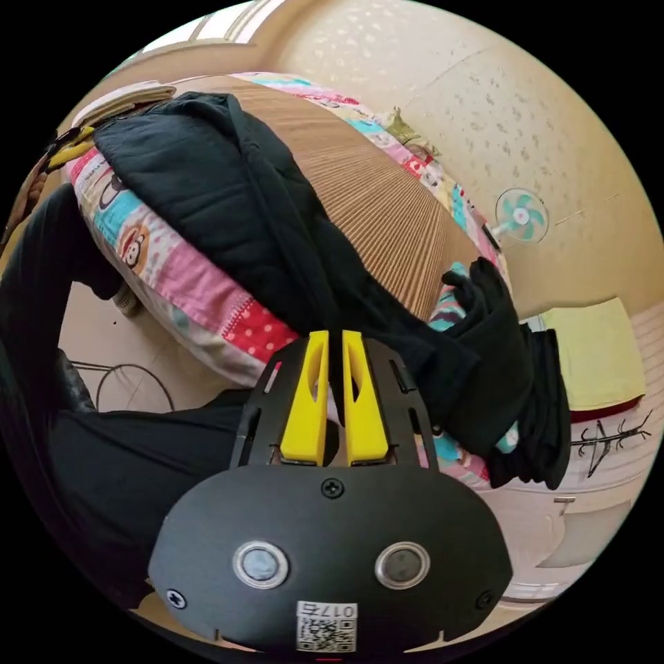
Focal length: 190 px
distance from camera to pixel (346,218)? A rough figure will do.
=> 38 centimetres.
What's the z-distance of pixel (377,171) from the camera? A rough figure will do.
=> 53 centimetres.
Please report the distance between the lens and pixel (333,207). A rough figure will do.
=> 37 centimetres.
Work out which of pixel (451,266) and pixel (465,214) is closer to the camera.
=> Pixel (451,266).
